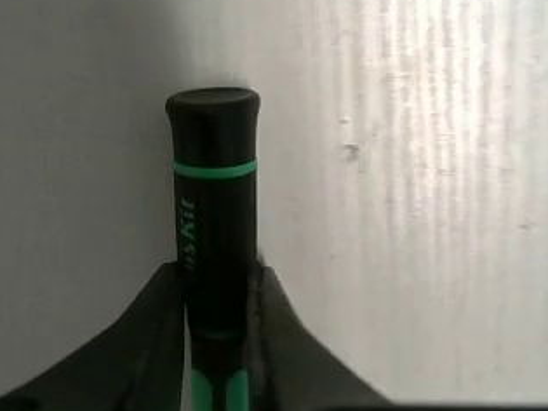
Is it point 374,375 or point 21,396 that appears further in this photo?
point 374,375

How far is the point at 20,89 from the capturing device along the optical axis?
0.441 feet

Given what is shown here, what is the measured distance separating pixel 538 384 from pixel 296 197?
0.074 m

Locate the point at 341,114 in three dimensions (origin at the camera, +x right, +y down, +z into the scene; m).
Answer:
(0.014, -0.019, 0.140)

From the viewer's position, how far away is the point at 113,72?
13.4 centimetres

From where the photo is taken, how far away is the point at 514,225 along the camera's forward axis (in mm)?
149

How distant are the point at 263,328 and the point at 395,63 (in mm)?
62

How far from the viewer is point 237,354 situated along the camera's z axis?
0.456 ft

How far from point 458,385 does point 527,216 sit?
0.043m

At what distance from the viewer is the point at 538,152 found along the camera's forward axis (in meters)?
0.144

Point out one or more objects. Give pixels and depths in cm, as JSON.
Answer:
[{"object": "black-handled screwdriver", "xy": [214, 168], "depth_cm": 12.5}]

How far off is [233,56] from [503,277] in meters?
0.076

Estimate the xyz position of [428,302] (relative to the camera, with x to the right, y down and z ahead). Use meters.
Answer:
(0.034, 0.022, 0.153)

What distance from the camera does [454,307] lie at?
15.4 cm

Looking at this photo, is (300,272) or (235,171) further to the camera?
(300,272)

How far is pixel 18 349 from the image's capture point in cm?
15.1

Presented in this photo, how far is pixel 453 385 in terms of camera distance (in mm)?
160

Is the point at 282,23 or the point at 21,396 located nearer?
the point at 21,396
